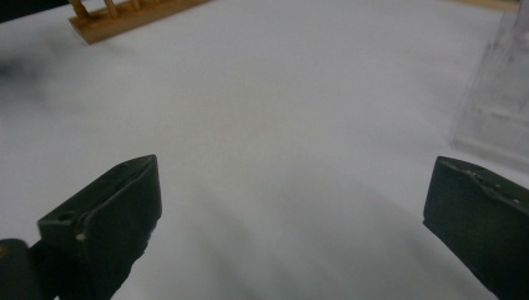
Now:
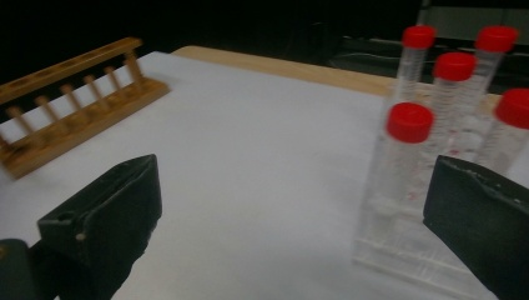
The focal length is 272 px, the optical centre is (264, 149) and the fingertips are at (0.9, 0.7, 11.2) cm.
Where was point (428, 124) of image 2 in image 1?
out of view
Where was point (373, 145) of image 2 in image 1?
[481, 51]
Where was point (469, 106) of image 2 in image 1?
out of view
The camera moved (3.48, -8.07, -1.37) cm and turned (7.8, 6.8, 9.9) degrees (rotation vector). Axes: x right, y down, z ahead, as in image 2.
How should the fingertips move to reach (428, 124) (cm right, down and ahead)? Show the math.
Same point in image 1: out of view, so can't triangulate
Depth by eye ≈ 12.6 cm
Right of the camera = (x − centre x) × depth / focal length = (428 − 264) × 12.6 / 272 = 7.6 cm
Down from the camera = (y − centre y) × depth / focal length = (124 − 149) × 12.6 / 272 = -1.2 cm
Offset = (right, down, depth) − fingertips = (7.6, -1.2, 12.6) − (0.9, 0.7, 11.2) = (6.7, -1.9, 1.4) cm
Would closing now pinch that exact spot? no
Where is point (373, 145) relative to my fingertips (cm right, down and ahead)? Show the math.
Same point in image 1: (481, 51)
Lens distortion: small
With the camera's turn undone = (481, 51) rotated by (-7.8, -6.8, -9.9) degrees = (411, 68)
Disparity in y = 68 − 145 = -77 px
Pixels from centre = 68 − 149 = -81 px
Depth = (focal length × move down − pixels from centre × move ahead) / disparity = (272 × (-8.07) − (-81) × (-1.37)) / (-77) = (-2195.04 − 110.97) / (-77) = -2306.01 / (-77) = 29.9 cm
Right of the camera = (x − centre x) × depth / focal length = (373 − 264) × 29.9 / 272 = 12.0 cm
Down from the camera = (y − centre y) × depth / focal length = (145 − 149) × 29.9 / 272 = -0.4 cm
Offset = (right, down, depth) − fingertips = (12.0, -0.4, 29.9) − (0.9, 0.7, 11.2) = (11.1, -1.1, 18.7) cm
Would closing now pinch that exact spot? no
